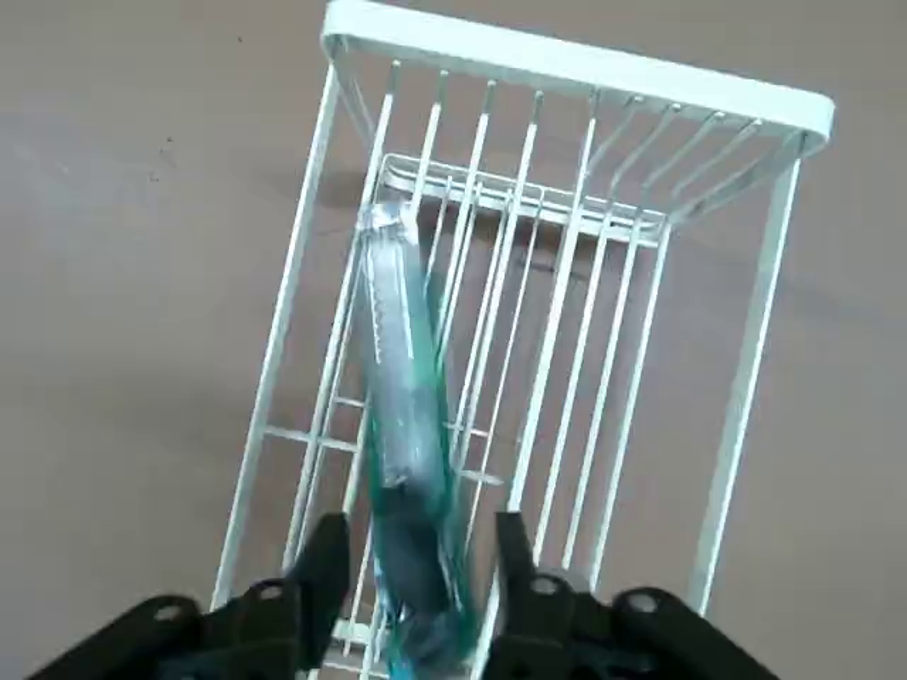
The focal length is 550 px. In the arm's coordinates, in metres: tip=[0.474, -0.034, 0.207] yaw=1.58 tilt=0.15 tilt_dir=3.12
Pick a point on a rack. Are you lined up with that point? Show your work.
Rack: pixel (567, 64)
Going straight down, the gripper lands at: (428, 513)
Error right in the picture ~ 0.047 m
Error up in the picture ~ 0.146 m
Picture right, in the arm's axes = (cos(yaw), sin(yaw)) = (cos(1.58), sin(1.58)) = (-0.009, 1.000)
Picture up, in the arm's axes = (-sin(yaw), cos(yaw)) = (-1.000, -0.009)
Move = error right * picture right + error up * picture up = 0.047 * (-0.009, 1.000) + 0.146 * (-1.000, -0.009) = (-0.146, 0.046) m
Target = tip + move = (0.474, -0.034) + (-0.146, 0.046) = (0.328, 0.012) m
Length of the move = sqrt((-0.146)**2 + 0.046**2) = 0.153 m
Lined up (within 0.02 m)? 0.153 >= 0.02, so no
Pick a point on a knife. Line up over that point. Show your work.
Knife: pixel (404, 427)
Going straight down, the gripper lands at: (428, 513)
Error right in the picture ~ -0.008 m
Error up in the picture ~ 0.027 m
Picture right, in the arm's axes = (cos(yaw), sin(yaw)) = (cos(1.58), sin(1.58)) = (-0.009, 1.000)
Picture up, in the arm's axes = (-sin(yaw), cos(yaw)) = (-1.000, -0.009)
Move = error right * picture right + error up * picture up = -0.008 * (-0.009, 1.000) + 0.027 * (-1.000, -0.009) = (-0.027, -0.008) m
Target = tip + move = (0.474, -0.034) + (-0.027, -0.008) = (0.447, -0.042) m
Length of the move = sqrt((-0.027)**2 + (-0.008)**2) = 0.028 m
Lined up to begin with (within 0.02 m)? 0.028 >= 0.02, so no
